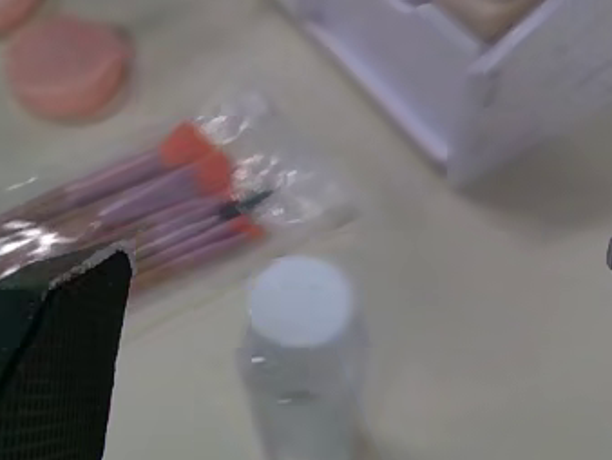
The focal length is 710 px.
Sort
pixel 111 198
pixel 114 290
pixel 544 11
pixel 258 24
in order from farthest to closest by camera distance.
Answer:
1. pixel 258 24
2. pixel 111 198
3. pixel 544 11
4. pixel 114 290

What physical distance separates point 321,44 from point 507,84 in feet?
0.355

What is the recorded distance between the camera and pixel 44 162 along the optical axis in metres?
0.305

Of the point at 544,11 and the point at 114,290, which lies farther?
the point at 544,11

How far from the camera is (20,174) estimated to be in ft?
0.989

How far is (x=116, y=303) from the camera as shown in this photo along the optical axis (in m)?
0.098

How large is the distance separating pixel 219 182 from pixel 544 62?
134 mm

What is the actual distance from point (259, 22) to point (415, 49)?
4.30 inches

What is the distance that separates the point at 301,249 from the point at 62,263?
193 millimetres

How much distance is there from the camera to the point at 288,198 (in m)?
0.292

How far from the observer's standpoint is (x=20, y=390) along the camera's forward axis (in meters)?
0.065

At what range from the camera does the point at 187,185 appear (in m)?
0.291

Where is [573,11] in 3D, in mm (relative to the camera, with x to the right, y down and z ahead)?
(91, -74, 237)

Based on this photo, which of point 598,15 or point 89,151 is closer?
point 598,15

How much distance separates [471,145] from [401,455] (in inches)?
4.60

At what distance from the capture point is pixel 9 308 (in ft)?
0.237

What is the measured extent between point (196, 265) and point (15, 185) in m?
0.089

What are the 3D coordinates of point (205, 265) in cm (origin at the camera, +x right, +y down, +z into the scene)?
(-3.8, 1.3, 27.5)

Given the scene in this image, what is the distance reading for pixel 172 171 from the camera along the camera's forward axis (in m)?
0.296

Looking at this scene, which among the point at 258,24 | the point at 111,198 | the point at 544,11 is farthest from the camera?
the point at 258,24

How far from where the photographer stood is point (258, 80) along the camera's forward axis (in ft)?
1.084

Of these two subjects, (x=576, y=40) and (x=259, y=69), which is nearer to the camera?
(x=576, y=40)

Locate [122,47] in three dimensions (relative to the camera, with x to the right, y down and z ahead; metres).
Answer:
(-0.086, -0.085, 0.330)
